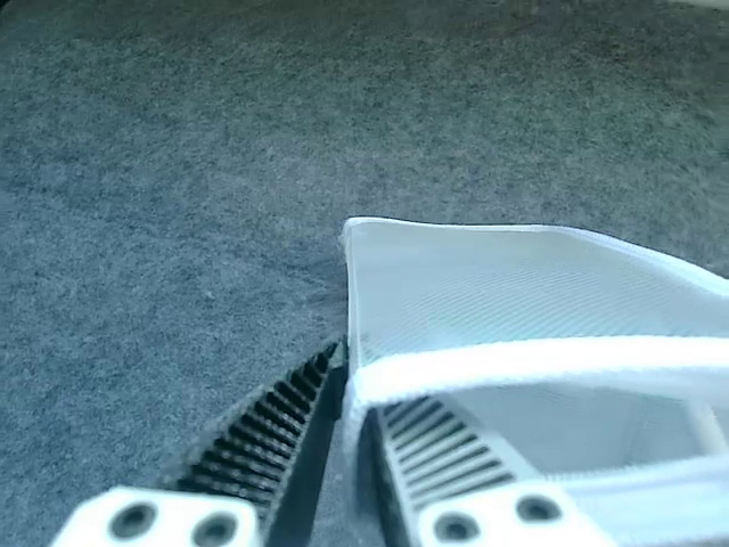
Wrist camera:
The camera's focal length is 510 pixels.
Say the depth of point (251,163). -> 35.3 centimeters
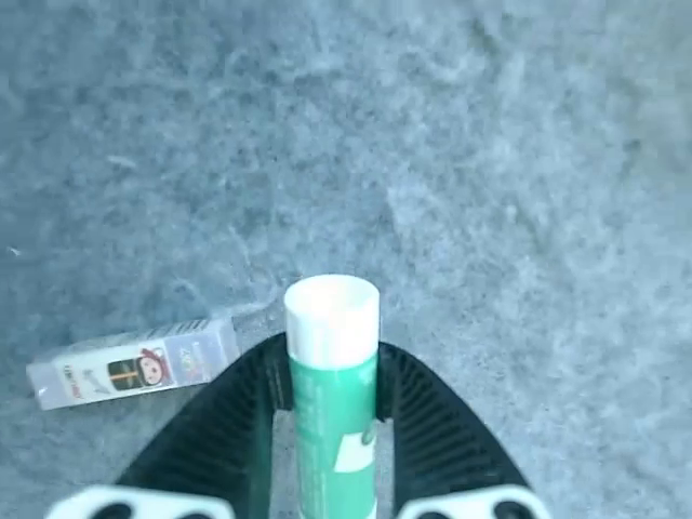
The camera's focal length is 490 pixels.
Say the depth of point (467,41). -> 13.7 centimeters
